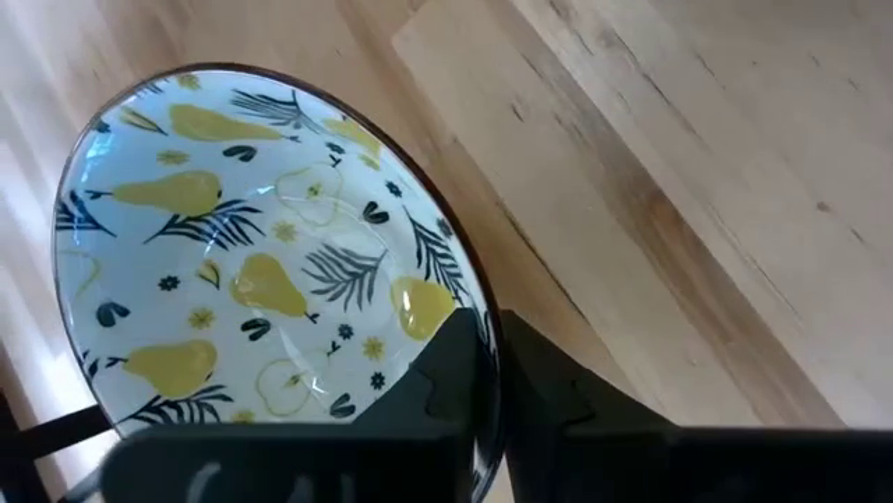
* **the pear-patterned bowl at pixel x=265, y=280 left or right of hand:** Left.
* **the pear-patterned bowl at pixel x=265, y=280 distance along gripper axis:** 4.4 cm.
